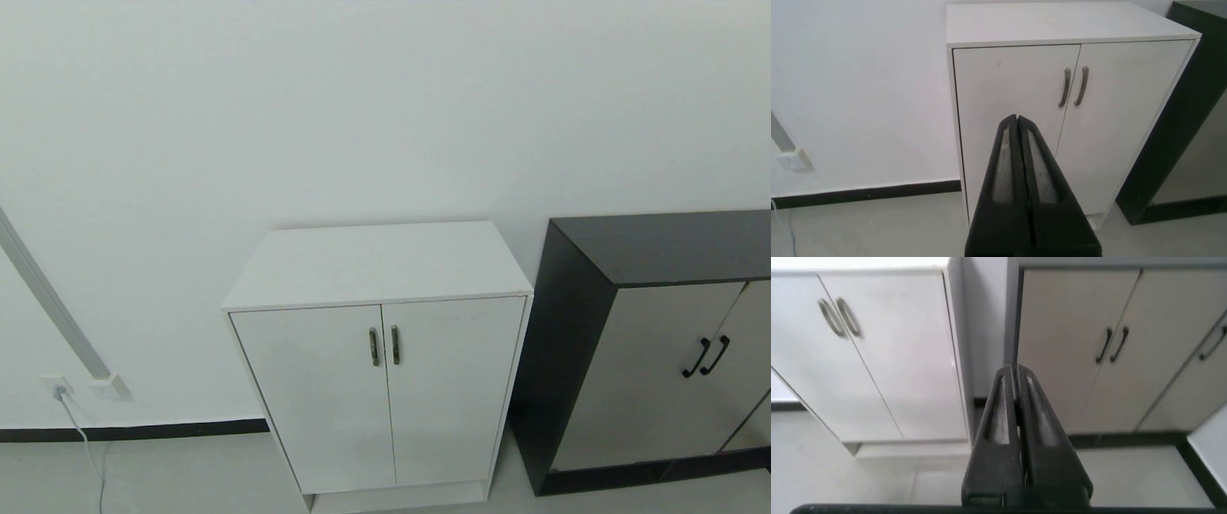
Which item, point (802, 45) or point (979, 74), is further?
point (802, 45)

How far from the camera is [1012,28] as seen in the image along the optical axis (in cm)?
48.8

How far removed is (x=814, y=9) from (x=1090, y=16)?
24.81 inches

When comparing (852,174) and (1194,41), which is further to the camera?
(852,174)

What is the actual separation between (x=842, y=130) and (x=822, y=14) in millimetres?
353

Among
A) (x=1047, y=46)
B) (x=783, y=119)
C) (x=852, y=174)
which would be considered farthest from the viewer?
(x=852, y=174)

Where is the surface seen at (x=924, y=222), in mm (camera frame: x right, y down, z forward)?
(-283, 358, 964)

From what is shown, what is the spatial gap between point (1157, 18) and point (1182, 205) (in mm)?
770

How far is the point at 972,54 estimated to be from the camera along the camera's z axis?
442 mm

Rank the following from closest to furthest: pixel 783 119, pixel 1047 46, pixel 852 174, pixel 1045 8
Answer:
pixel 1047 46
pixel 1045 8
pixel 783 119
pixel 852 174

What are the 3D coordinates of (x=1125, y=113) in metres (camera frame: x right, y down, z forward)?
(0.294, -0.034, 0.599)

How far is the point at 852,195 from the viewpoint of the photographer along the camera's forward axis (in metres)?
0.986

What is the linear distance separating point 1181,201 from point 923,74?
1028 millimetres

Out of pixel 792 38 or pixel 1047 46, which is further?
pixel 792 38

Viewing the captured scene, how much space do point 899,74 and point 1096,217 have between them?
0.830 m

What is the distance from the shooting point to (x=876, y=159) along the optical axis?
2.973 feet

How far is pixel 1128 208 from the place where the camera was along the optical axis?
3.198ft

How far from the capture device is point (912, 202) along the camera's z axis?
102.3 centimetres

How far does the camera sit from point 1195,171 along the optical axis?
0.827 m

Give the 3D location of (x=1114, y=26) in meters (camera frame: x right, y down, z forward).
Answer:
(0.230, -0.203, 0.519)

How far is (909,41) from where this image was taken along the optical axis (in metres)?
0.676

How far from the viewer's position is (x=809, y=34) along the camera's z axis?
629 millimetres

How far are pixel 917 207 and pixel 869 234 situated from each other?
0.186 m
